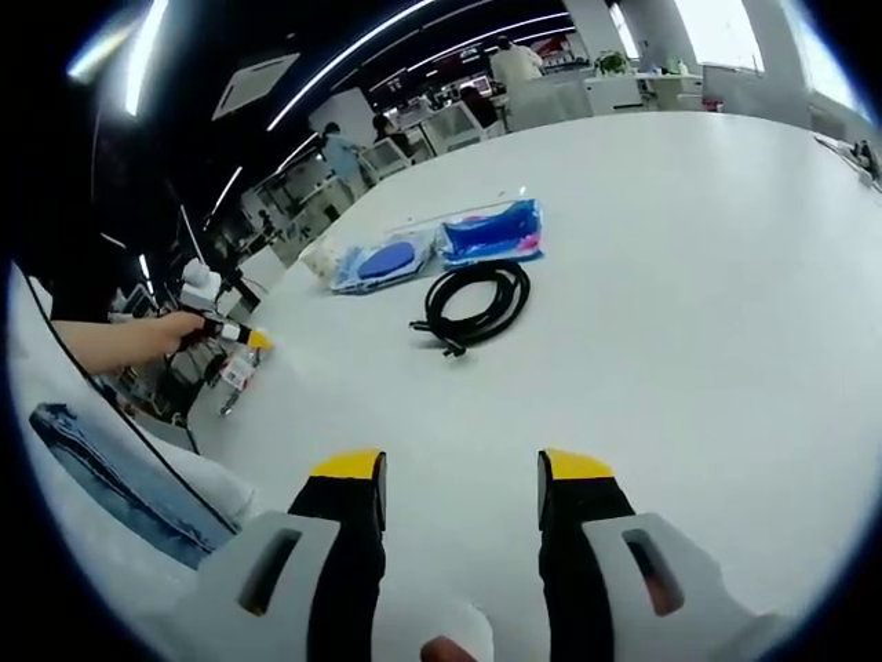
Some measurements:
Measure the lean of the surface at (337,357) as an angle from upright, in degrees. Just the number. 90
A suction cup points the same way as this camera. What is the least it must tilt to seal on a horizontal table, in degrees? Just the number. 51
